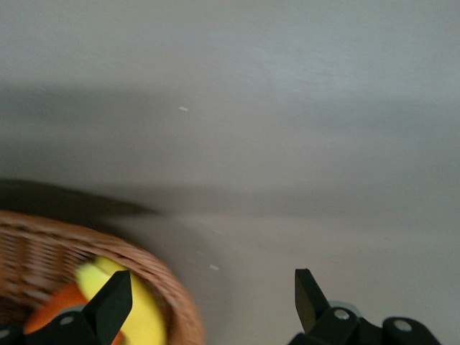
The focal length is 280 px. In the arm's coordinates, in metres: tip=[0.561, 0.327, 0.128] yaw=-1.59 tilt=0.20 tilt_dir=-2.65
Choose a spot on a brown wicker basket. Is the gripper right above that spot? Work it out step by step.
Brown wicker basket: pixel (42, 249)
Spot straight below the gripper: (207, 196)
Offset right in the image ≈ -0.164 m
Offset up in the image ≈ -0.043 m
Image right, in the arm's axes = (cos(yaw), sin(yaw)) = (cos(-1.59), sin(-1.59)) = (-0.019, -1.000)
Image up, in the arm's axes = (-sin(yaw), cos(yaw)) = (1.000, -0.019)
Move = offset right * image right + offset up * image up = -0.164 * (-0.019, -1.000) + (-0.043) * (1.000, -0.019) = (-0.040, 0.165) m
Target = tip + move = (0.561, 0.327) + (-0.040, 0.165) = (0.521, 0.492) m
Distance to move = sqrt((-0.040)^2 + 0.165^2) = 0.170 m
Lined up (within 0.02 m)? 0.170 >= 0.02, so no
